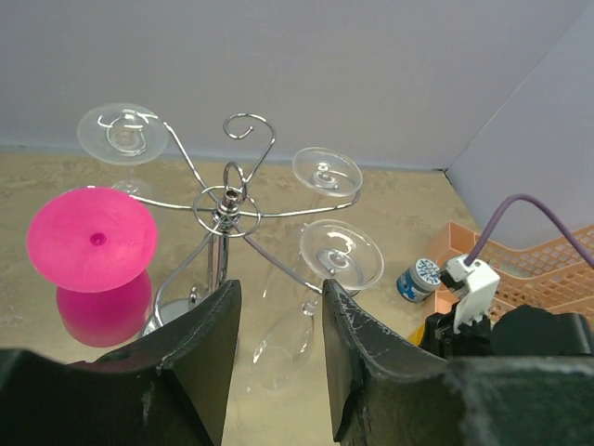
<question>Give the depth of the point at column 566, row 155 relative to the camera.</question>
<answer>810 mm from the camera.</answer>
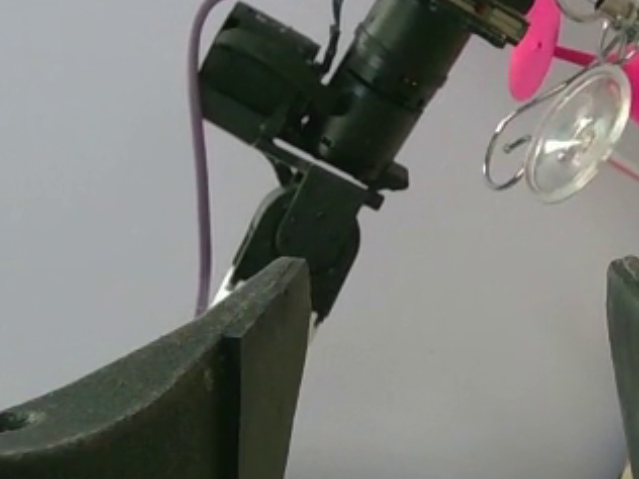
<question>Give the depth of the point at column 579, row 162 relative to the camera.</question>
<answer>326 mm from the camera.</answer>
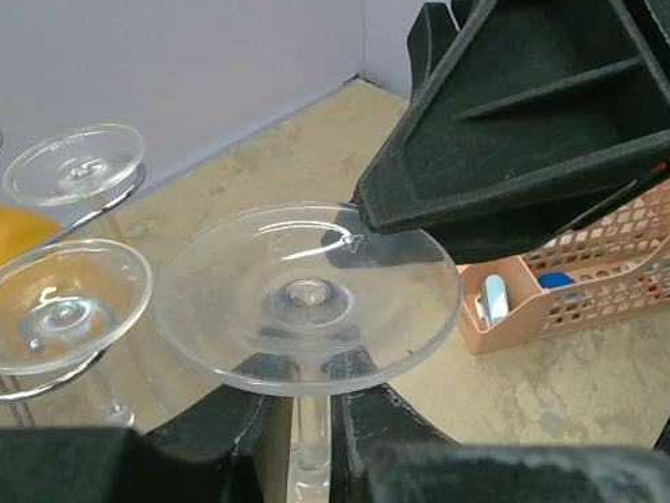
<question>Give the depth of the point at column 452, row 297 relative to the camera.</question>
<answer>113 mm from the camera.</answer>
